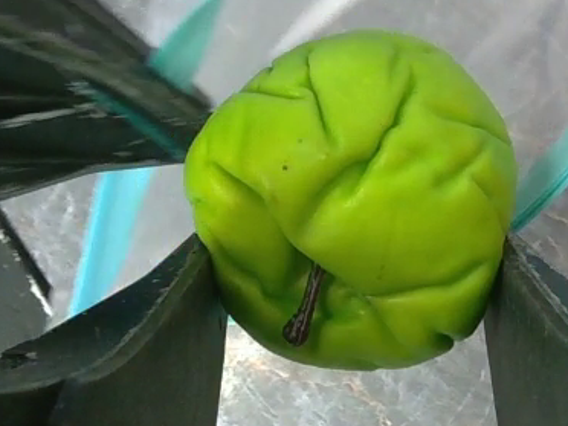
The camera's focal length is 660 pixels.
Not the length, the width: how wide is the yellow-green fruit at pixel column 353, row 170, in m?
0.060 meters.

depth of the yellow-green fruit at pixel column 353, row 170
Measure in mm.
112 millimeters.

